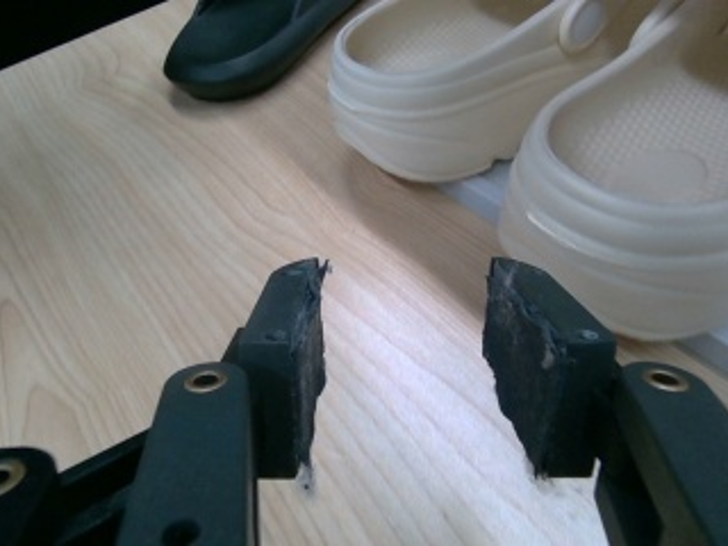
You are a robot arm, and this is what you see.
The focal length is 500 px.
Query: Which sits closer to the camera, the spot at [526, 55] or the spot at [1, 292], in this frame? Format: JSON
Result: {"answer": "spot at [526, 55]"}
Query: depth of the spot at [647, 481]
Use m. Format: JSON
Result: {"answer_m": 0.060}
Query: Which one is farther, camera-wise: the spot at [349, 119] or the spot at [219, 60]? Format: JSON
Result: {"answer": "spot at [219, 60]"}
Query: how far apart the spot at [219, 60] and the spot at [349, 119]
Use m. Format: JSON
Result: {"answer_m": 0.139}
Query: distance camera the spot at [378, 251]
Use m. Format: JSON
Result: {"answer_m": 0.221}
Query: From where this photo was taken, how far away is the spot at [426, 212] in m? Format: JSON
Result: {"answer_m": 0.232}
